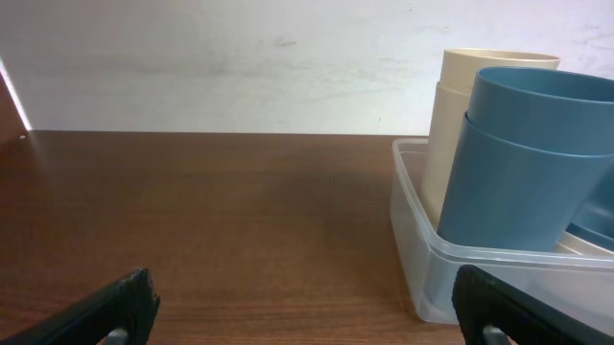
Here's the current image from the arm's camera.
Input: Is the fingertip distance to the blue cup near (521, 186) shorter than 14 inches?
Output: Yes.
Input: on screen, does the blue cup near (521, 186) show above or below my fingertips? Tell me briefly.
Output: The blue cup near (521, 186) appears above the fingertips in the photo.
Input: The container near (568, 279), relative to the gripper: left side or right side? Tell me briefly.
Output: Hmm, right.
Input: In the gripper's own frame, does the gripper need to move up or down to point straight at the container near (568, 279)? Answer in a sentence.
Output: Move down.
